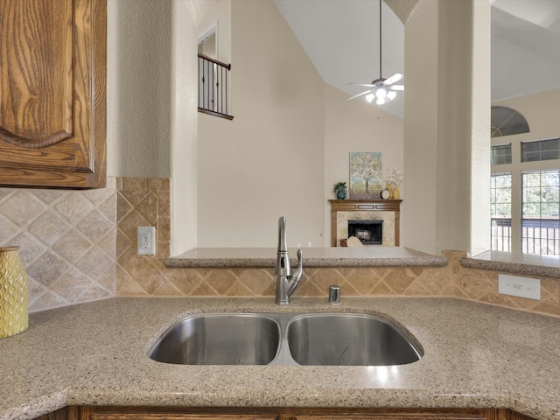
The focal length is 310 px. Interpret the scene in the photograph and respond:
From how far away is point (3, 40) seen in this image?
77cm

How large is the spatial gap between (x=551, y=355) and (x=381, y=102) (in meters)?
4.22

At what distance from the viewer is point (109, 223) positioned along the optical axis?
1291 mm

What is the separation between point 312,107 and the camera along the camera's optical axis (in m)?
6.73

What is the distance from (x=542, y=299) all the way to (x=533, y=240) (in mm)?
5396

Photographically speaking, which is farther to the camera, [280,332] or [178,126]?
[178,126]

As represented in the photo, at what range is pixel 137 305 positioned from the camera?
1.20 meters

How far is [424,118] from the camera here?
4.64 ft

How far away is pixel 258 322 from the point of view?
1164 mm

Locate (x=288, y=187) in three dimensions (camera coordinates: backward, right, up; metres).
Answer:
(-5.94, 0.16, 0.43)

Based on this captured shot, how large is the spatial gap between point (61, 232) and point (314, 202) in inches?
226

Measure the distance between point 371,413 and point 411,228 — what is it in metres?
0.99

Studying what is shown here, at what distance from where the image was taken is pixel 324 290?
131cm

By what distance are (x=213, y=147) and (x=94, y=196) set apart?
347 centimetres

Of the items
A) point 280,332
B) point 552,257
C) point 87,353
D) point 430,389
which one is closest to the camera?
point 430,389

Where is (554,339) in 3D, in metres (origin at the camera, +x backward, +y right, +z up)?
(-0.90, 0.80, -0.38)

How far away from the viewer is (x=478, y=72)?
1309mm

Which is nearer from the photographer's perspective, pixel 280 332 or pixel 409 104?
pixel 280 332

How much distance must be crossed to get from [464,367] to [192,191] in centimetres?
127

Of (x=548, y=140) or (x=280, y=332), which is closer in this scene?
(x=280, y=332)

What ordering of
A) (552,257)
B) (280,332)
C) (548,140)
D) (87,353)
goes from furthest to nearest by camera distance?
(548,140), (552,257), (280,332), (87,353)

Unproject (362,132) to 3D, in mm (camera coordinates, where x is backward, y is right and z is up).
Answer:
(-7191, 1919, 1797)

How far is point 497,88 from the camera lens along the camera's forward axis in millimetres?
5230
